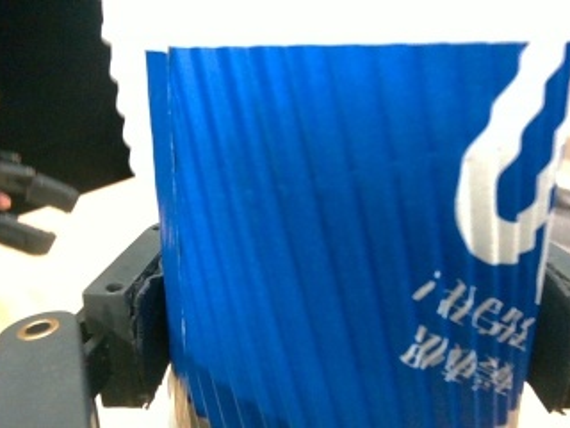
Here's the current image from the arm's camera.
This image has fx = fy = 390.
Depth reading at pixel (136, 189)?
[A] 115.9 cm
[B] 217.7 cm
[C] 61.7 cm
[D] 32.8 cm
C
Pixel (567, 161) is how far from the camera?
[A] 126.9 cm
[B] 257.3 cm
A
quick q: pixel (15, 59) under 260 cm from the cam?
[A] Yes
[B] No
A
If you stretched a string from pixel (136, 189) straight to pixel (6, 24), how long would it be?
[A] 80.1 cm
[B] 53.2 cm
A
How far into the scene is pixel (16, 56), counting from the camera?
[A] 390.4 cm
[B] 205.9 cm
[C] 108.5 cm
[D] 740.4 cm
C
